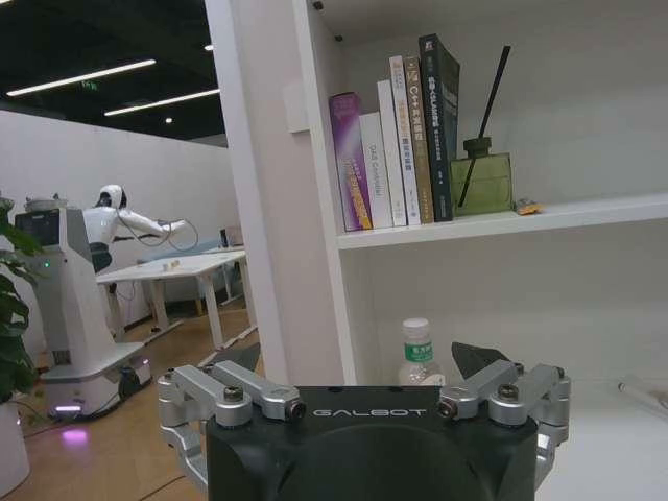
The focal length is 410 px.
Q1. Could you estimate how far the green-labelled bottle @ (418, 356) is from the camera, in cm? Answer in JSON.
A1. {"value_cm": 60.7}

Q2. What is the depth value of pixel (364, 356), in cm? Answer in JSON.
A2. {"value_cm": 69.8}

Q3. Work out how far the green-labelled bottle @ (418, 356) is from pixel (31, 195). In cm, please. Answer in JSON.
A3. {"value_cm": 404.3}

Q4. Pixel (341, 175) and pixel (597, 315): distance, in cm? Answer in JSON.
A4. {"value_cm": 54.2}

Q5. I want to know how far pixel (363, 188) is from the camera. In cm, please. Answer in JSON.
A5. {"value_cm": 62.4}

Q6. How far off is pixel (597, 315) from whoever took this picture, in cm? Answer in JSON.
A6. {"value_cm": 75.0}

